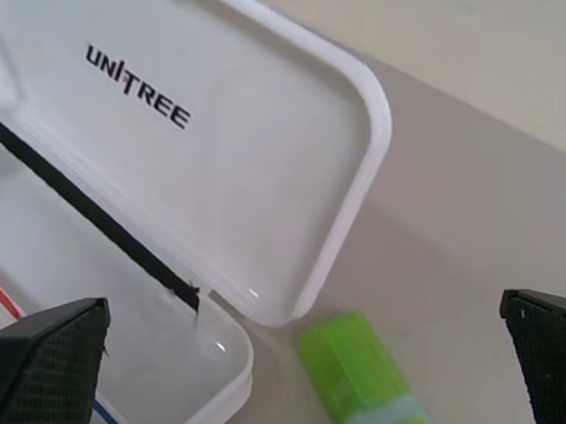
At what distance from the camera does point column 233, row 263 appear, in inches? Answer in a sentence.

Point column 233, row 263 has a depth from the camera of 7.6 inches.

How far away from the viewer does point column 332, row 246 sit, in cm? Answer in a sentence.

Point column 332, row 246 is at a depth of 16.7 centimetres.

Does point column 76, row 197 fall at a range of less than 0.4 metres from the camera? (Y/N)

Y

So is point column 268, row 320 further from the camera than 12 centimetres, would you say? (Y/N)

Y

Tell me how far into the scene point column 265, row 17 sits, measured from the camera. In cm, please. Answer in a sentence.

The depth of point column 265, row 17 is 15.7 centimetres.

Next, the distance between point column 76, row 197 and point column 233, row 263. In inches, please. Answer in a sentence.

Point column 76, row 197 and point column 233, row 263 are 3.1 inches apart.

